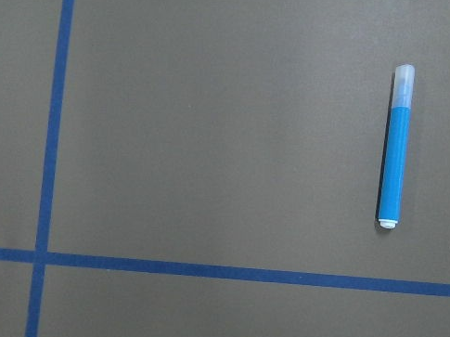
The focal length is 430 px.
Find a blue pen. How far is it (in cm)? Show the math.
Pixel: (391, 201)
Edge pixels: (387, 227), (405, 64)
Apparent size = √((405 - 387)² + (227 - 64)²) = 164 px
Actual size ≈ 13.4 cm
Distance from the camera = focal length · actual size / apparent size = 430 · 13.4 / 164 = 35.1 cm
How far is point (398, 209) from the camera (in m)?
0.341
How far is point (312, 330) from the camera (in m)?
0.344
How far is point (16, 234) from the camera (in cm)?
35.3
